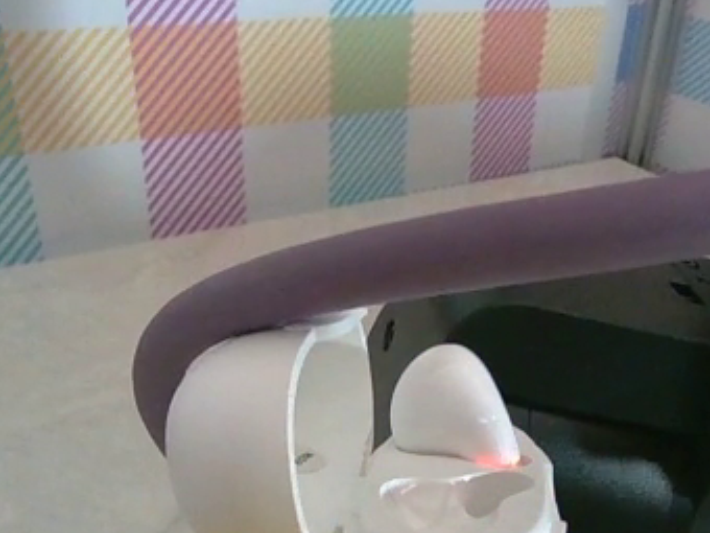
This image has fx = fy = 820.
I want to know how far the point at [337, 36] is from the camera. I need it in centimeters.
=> about 75.7 cm
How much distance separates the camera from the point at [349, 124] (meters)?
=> about 0.798 m
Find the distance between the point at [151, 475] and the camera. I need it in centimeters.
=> about 44.5 cm
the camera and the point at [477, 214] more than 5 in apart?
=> no
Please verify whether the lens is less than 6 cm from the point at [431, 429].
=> no
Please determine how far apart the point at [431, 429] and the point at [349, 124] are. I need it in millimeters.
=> about 729 mm
